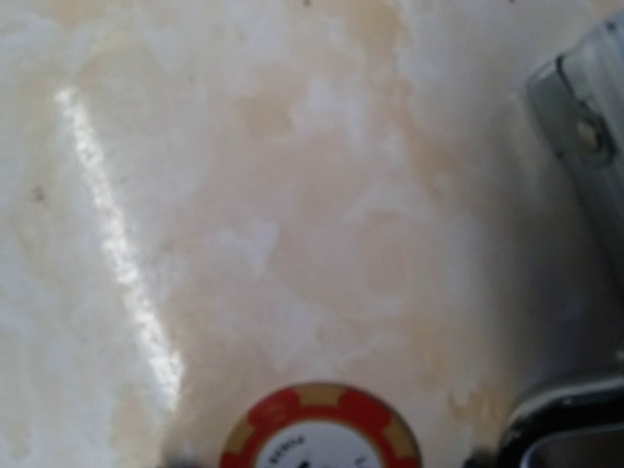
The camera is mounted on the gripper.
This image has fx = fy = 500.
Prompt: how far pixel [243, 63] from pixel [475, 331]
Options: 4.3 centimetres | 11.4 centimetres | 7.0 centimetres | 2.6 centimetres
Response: 7.0 centimetres

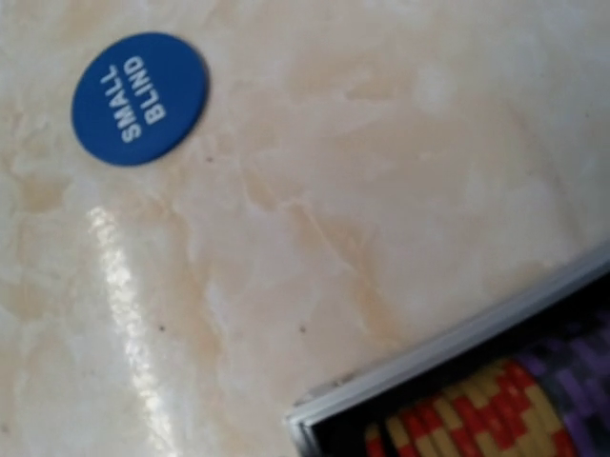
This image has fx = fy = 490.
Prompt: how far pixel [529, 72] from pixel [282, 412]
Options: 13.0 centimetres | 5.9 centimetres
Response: 13.0 centimetres

